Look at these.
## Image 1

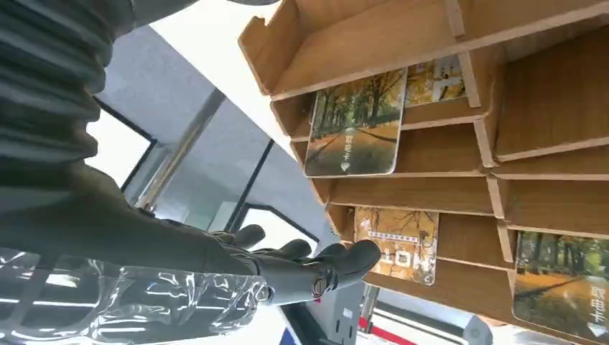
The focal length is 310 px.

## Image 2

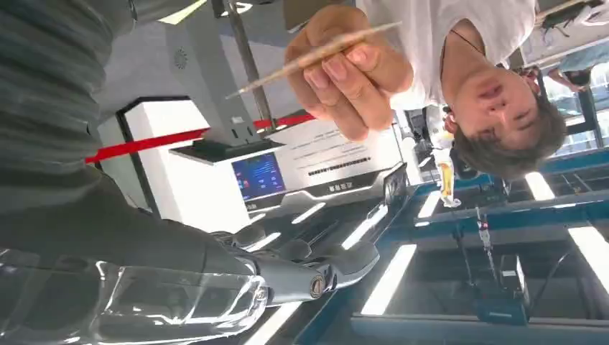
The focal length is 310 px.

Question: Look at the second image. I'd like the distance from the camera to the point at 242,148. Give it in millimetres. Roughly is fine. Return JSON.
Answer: {"estimate_mm": 1722}

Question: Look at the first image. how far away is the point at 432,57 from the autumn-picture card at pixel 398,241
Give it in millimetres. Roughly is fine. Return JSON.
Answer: {"estimate_mm": 76}

